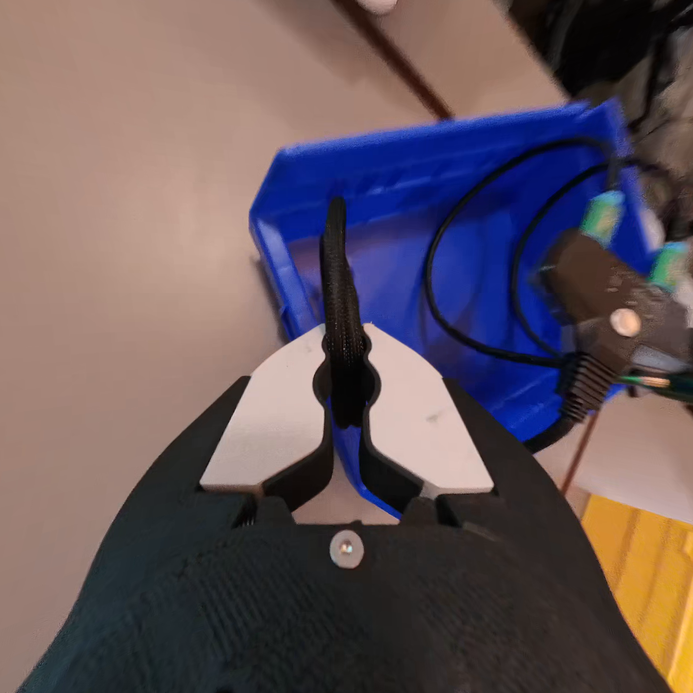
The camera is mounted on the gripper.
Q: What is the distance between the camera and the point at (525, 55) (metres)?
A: 0.344 metres
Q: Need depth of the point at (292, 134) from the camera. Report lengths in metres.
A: 0.245 metres
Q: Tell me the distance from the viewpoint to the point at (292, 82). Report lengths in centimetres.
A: 24.6 centimetres
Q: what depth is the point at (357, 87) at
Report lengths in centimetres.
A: 26.7 centimetres
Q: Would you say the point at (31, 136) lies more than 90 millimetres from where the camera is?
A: yes
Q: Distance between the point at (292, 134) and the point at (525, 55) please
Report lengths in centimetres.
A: 32.1 centimetres
